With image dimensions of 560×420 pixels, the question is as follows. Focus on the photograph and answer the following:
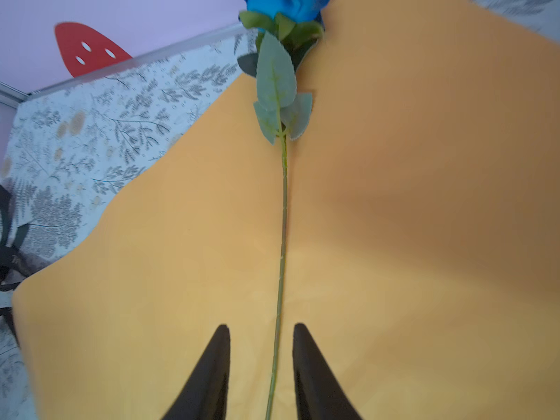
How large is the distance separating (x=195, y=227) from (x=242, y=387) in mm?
129

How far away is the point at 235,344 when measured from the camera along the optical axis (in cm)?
18.8

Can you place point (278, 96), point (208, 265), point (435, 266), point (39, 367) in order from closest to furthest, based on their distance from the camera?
point (435, 266)
point (278, 96)
point (208, 265)
point (39, 367)

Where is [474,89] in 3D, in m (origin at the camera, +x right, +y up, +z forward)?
(0.124, 0.073, 0.160)

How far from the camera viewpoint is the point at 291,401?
16.7cm

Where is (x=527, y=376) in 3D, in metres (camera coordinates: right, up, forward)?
(0.125, -0.079, 0.133)

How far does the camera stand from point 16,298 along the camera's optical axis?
0.906 feet

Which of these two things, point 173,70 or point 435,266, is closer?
point 435,266

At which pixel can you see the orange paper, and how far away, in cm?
(439, 218), 15.5 cm

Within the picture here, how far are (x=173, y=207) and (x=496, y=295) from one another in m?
0.253

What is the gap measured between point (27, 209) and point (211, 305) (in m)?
0.377

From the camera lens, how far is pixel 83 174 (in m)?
0.304

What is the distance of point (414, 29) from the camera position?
0.179 meters

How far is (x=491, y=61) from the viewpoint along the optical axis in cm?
16.0

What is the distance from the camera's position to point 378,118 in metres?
0.177

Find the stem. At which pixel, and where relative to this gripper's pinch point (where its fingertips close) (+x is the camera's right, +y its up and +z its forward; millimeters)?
[283, 255], offset (11, 16, 89)

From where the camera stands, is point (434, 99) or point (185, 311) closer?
point (434, 99)

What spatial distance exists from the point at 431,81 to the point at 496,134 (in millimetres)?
51

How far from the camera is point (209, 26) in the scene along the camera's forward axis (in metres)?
0.269
